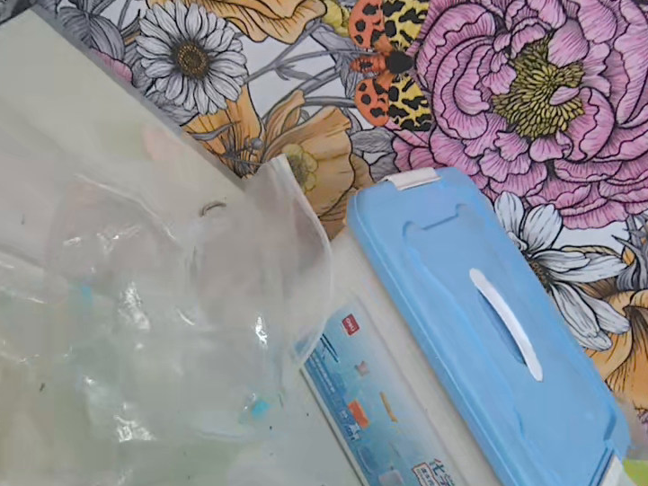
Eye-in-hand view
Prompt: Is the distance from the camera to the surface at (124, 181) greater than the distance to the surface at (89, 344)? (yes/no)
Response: Yes

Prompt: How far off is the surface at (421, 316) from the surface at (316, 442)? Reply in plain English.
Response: The straight-line distance between the surface at (316, 442) and the surface at (421, 316) is 17.6 cm.

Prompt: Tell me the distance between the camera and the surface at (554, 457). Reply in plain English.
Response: From the lens, the surface at (554, 457) is about 51.9 cm away.

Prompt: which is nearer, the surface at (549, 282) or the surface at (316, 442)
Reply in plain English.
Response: In the depth comparison of the surface at (549, 282) and the surface at (316, 442), the closer one is the surface at (316, 442).

